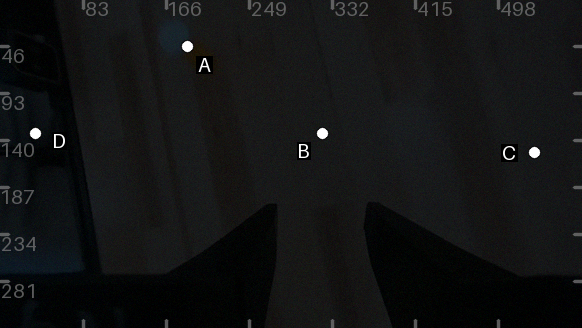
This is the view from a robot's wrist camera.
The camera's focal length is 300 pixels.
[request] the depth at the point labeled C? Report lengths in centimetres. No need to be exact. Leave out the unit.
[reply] 24
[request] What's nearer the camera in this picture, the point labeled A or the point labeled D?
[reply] point labeled A
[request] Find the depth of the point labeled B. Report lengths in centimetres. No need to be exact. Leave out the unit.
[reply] 27
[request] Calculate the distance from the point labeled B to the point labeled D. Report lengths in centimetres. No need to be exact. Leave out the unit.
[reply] 61
